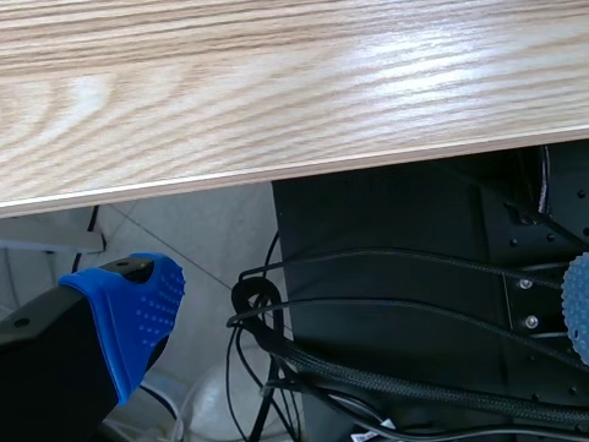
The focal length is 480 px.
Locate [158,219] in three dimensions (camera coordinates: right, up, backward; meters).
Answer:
(-0.241, 0.001, -0.887)

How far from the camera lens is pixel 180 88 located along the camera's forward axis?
0.479ft

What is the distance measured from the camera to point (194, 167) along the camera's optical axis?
0.144 m

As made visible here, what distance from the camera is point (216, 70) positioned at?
0.146m

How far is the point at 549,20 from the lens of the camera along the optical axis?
0.146m

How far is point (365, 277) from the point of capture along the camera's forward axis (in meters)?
0.367

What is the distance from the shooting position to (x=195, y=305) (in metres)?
0.875

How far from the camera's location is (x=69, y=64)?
0.484 ft

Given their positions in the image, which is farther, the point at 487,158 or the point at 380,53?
the point at 487,158

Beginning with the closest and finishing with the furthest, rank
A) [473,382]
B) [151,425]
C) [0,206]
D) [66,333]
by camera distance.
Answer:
[66,333] < [0,206] < [473,382] < [151,425]

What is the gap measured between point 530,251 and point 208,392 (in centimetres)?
66.3

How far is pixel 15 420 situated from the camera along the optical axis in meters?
0.071

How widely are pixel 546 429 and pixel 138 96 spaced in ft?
1.032

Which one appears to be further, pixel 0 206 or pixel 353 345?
pixel 353 345

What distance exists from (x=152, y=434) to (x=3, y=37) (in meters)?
0.833

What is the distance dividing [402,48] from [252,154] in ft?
0.181

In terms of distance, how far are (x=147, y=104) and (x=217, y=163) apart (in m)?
0.026

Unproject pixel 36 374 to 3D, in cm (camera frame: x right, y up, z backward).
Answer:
(-3.9, -2.3, -7.4)

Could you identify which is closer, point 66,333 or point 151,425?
point 66,333

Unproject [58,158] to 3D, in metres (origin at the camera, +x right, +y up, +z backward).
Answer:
(-0.068, 0.018, -0.145)

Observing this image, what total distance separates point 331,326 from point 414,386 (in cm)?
7.6

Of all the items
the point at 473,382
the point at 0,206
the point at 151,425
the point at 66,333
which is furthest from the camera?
the point at 151,425

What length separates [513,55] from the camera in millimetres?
145
